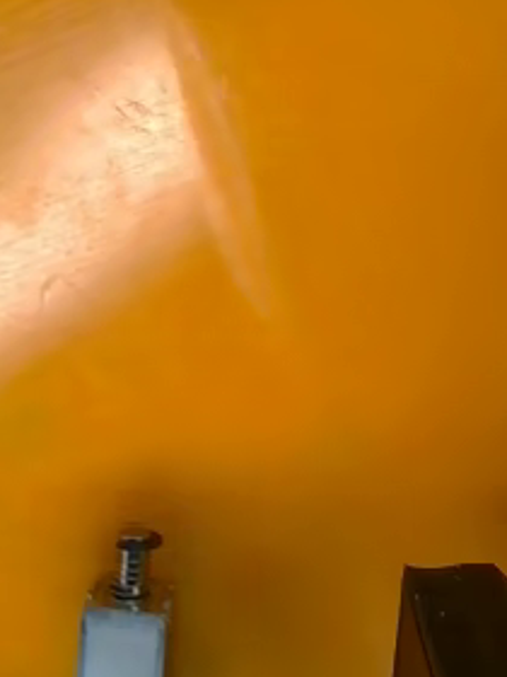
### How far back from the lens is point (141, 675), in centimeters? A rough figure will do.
13

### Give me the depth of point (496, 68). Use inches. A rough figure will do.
5

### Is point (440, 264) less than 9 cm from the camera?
no

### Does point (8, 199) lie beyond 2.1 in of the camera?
yes

